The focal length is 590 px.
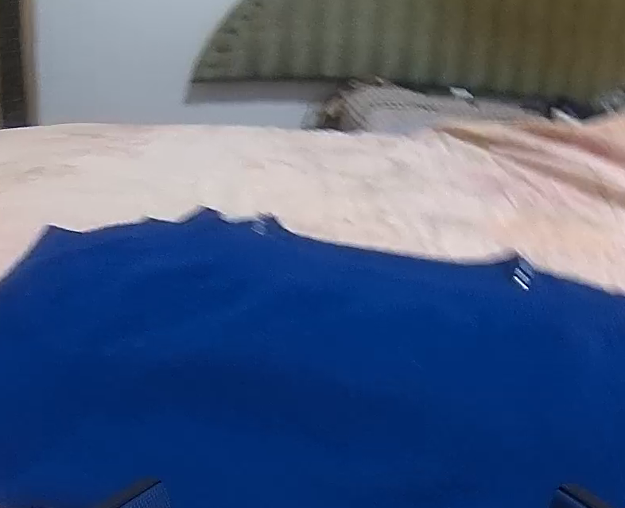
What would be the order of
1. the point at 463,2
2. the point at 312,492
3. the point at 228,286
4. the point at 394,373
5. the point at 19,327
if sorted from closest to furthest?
the point at 312,492 < the point at 394,373 < the point at 19,327 < the point at 228,286 < the point at 463,2

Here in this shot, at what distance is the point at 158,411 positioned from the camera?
227 millimetres

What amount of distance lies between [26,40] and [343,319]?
128.6cm

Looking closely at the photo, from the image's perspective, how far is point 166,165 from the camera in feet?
1.989

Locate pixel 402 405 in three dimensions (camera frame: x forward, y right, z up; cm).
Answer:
(22.1, 3.5, -5.8)

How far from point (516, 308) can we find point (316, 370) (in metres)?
0.140

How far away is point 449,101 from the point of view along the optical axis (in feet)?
4.382

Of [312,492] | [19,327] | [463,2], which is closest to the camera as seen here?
[312,492]

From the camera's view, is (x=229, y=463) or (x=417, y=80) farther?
(x=417, y=80)

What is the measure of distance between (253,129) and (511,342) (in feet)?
1.866

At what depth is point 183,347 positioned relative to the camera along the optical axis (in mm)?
256

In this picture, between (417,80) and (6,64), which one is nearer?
(6,64)

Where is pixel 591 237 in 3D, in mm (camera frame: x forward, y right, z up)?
(448, 227, 19)

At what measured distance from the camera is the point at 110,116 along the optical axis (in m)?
1.527

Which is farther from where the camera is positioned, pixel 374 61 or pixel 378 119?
pixel 374 61

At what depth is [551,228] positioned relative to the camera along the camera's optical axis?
45.6 cm

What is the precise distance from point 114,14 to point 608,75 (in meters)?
1.361

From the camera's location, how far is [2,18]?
1166mm

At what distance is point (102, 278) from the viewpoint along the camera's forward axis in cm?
32.2

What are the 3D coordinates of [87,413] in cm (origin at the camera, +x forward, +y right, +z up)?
(23.0, -9.6, -6.4)

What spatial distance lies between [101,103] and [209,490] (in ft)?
4.951

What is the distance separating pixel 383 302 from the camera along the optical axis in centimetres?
30.7

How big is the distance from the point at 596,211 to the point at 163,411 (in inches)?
17.26
